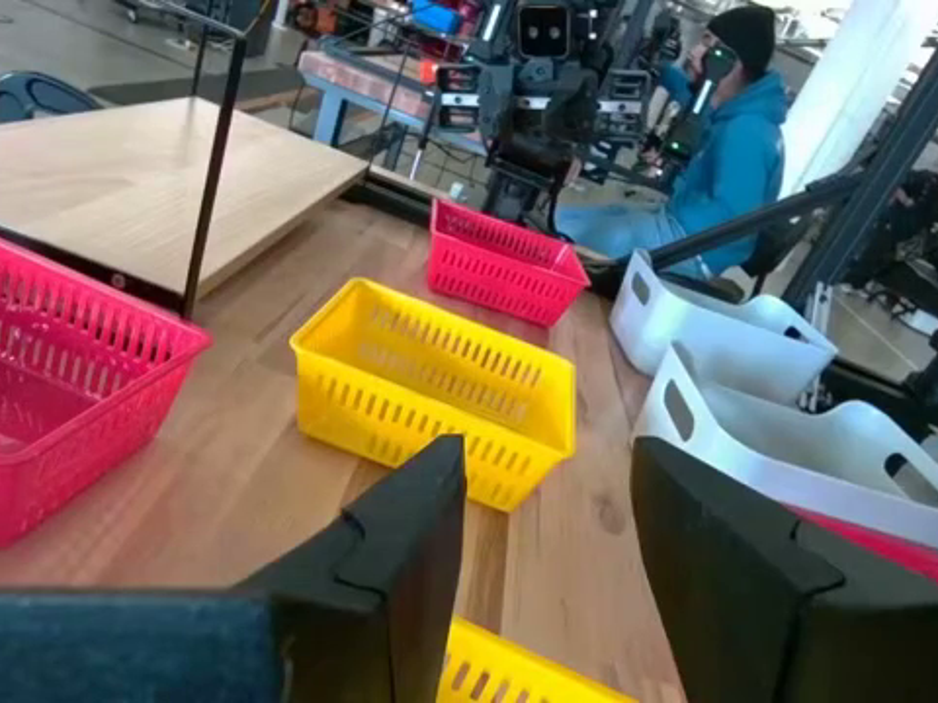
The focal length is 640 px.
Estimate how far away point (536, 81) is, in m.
0.534
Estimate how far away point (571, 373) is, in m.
0.396
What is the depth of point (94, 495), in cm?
26.2
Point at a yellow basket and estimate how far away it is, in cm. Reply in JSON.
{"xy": [487, 389], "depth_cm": 42.3}
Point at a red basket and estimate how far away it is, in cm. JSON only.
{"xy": [32, 368], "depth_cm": 30.3}
